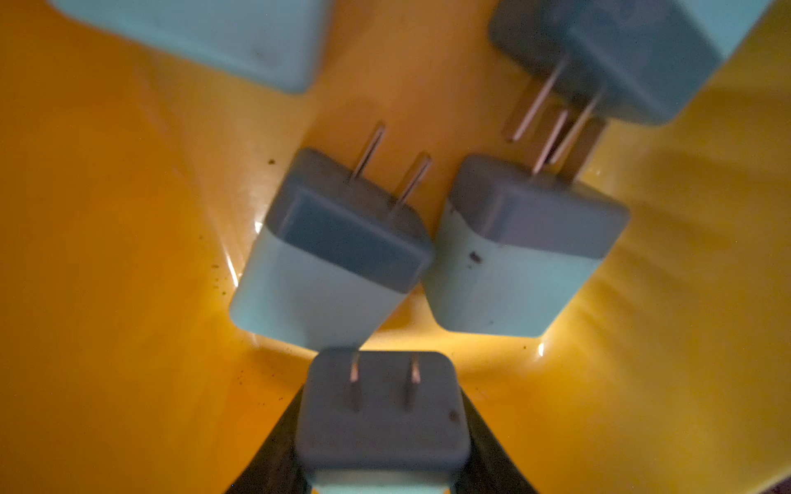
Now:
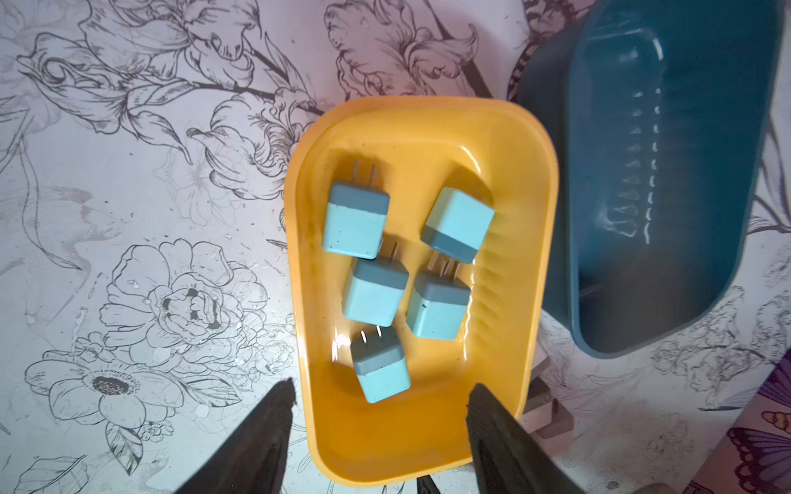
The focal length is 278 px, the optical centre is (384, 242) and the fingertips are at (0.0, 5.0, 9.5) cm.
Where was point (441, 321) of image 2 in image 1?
[518, 301]
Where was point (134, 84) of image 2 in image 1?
out of view
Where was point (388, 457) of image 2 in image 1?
out of view
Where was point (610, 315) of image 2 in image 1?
out of view
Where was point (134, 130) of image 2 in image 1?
out of view
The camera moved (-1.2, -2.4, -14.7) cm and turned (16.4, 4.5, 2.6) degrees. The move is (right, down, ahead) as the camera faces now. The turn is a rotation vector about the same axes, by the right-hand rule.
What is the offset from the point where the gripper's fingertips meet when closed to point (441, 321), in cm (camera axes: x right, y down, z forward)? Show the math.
Same point in image 1: (518, 301)
Lens distortion: small
With the camera's turn undone = (518, 301) rotated by (-16.4, -4.5, -2.6) degrees = (509, 382)
Disparity in x = 509 - 441 = 68 px
Pixels from centre = 509 - 384 = 125 px
Depth = (focal length × move right - pixels from centre × move ahead) / disparity = (278 × (-1.2) - 125 × (-14.7)) / 68 = (-333.6 - (-1837.5)) / 68 = 1503.9 / 68 = 22.1 cm
Right of the camera ≈ 4.6 cm
Down from the camera ≈ 5.9 cm
From the fingertips = (right, down, depth) - fingertips = (4.6, 5.9, 22.1) - (0.0, 5.0, 9.5) = (4.6, 0.9, 12.6) cm
Between the fingers? no
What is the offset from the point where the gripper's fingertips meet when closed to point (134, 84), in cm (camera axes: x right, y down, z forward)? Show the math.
Same point in image 1: out of view, so can't triangulate
Depth by eye ≈ 16.8 cm
Right of the camera ≈ -15.2 cm
Down from the camera ≈ -9.0 cm
From the fingertips = (right, down, depth) - fingertips = (-15.2, -9.0, 16.8) - (0.0, 5.0, 9.5) = (-15.2, -14.0, 7.3) cm
Between the fingers? no
